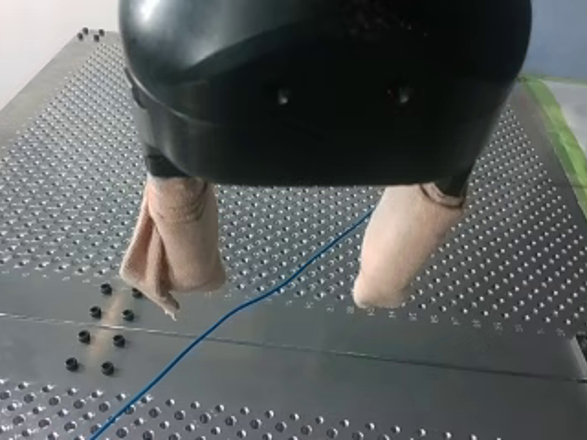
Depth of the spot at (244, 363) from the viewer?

approximately 48.0 cm

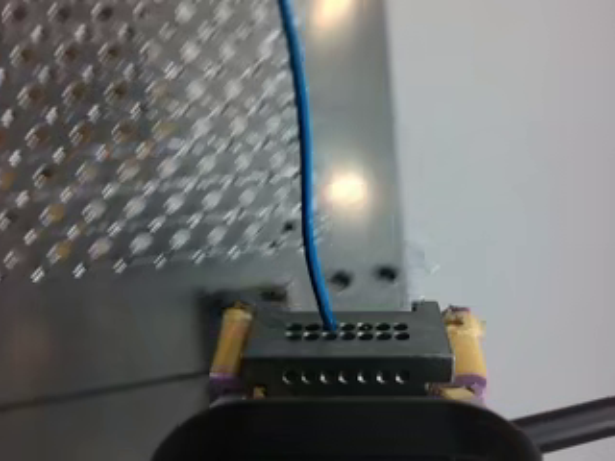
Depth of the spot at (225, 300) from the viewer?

approximately 33.2 cm

